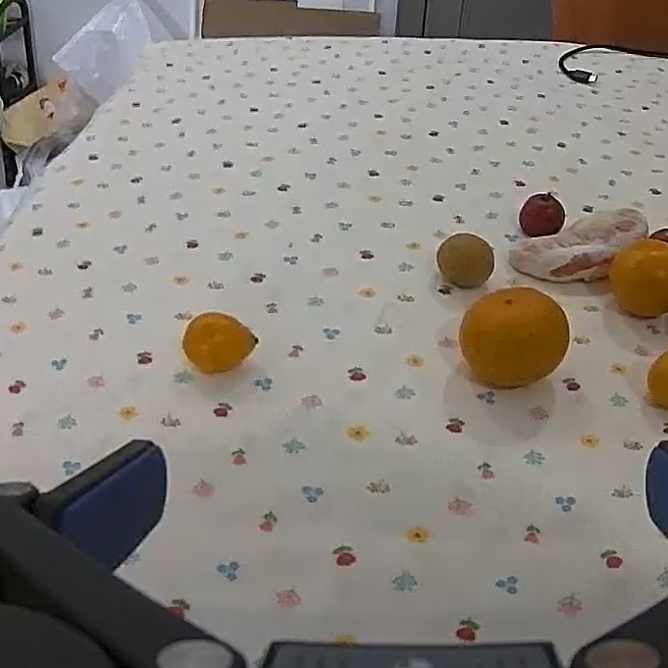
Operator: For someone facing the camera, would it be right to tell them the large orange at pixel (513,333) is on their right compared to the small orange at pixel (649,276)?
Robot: yes
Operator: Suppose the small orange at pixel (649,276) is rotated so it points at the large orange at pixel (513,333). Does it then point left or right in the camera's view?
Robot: left
